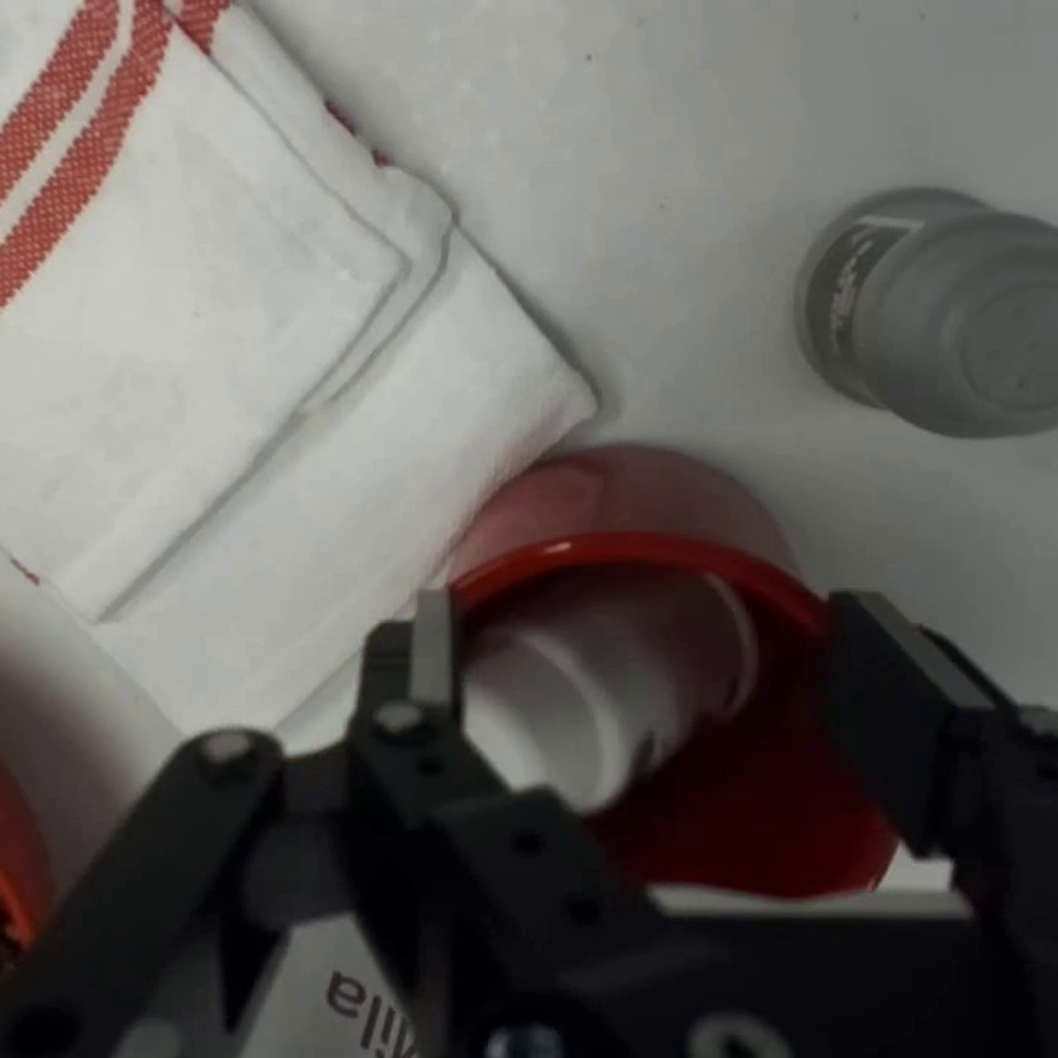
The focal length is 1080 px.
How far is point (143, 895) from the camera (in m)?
0.096
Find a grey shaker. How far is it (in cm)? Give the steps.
Pixel: (986, 315)
Edges: (925, 430), (997, 209)
Size in the image = √((997 − 925)² + (430 − 209)²) = 232 px
True size ≈ 3.6 cm
Distance from the camera = focal length × true size ÷ size in the image = 1080 × 3.6 ÷ 232 = 16.8 cm
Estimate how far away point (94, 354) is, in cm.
25.3
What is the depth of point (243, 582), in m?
0.267
